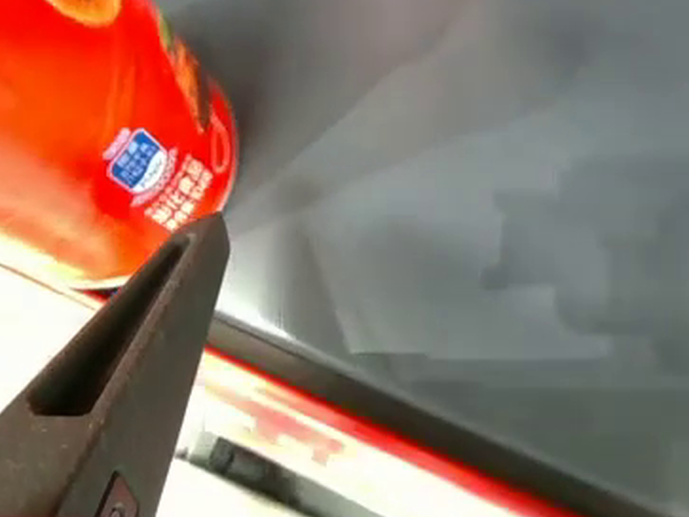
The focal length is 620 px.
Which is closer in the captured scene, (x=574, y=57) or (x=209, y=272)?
(x=209, y=272)

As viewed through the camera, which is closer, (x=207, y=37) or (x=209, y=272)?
(x=209, y=272)

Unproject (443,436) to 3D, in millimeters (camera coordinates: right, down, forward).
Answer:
(24, 43, 151)

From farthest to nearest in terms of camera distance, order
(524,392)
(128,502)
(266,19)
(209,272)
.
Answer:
1. (266,19)
2. (524,392)
3. (209,272)
4. (128,502)

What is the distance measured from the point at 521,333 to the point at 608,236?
3.6 cm

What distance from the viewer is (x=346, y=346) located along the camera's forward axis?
16.0 centimetres

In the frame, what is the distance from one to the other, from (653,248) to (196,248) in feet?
0.385

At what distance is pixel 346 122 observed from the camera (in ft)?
0.589

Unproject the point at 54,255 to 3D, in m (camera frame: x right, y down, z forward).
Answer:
(-0.060, -0.001, 0.141)

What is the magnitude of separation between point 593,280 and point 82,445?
0.416 ft

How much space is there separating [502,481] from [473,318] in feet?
0.131

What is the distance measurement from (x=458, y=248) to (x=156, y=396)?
0.093m

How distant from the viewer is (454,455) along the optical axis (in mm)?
150

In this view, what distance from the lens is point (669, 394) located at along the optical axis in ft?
0.487

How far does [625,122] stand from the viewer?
17.1 cm

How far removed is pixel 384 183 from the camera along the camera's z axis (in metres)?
0.173

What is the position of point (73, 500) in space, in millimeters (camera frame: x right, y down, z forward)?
(-29, 26, 72)

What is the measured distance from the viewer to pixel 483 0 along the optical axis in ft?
0.614

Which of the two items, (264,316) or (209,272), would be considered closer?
(209,272)

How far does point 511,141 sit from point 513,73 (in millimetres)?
22

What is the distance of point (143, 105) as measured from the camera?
0.423 feet

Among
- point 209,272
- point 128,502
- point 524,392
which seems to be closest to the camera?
point 128,502

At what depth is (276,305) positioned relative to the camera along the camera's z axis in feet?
0.541
